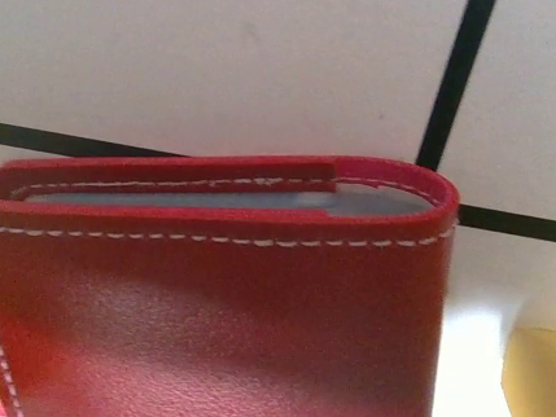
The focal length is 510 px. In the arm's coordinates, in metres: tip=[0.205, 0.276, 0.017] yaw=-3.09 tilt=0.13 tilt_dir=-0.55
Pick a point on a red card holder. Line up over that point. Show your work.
Red card holder: pixel (175, 336)
Going straight down, the gripper lands at: (248, 362)
Gap right in the image ≈ -0.009 m
Gap up in the image ≈ 0.014 m
Image right, in the arm's axes = (cos(yaw), sin(yaw)) = (cos(-3.09), sin(-3.09)) = (-0.999, -0.052)
Image up, in the arm's axes = (-sin(yaw), cos(yaw)) = (0.052, -0.999)
Move = gap right × image right + gap up × image up = -0.009 × (-0.999, -0.052) + 0.014 × (0.052, -0.999) = (0.010, -0.014) m
Target = tip + move = (0.205, 0.276) + (0.010, -0.014) = (0.215, 0.262) m
Length of the move = √(0.010² + (-0.014)²) = 0.017 m
Already lined up (within 0.02 m)? 0.017 < 0.02, so yes
